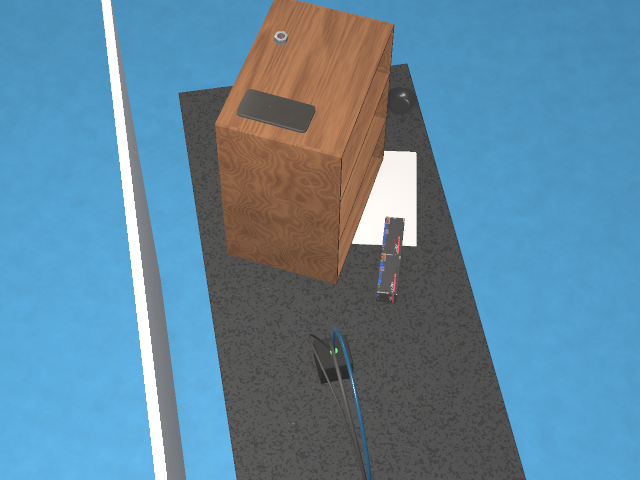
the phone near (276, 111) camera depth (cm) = 260
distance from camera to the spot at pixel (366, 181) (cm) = 309
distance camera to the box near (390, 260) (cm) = 293
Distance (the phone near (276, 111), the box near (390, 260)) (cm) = 51
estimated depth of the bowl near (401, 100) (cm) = 324
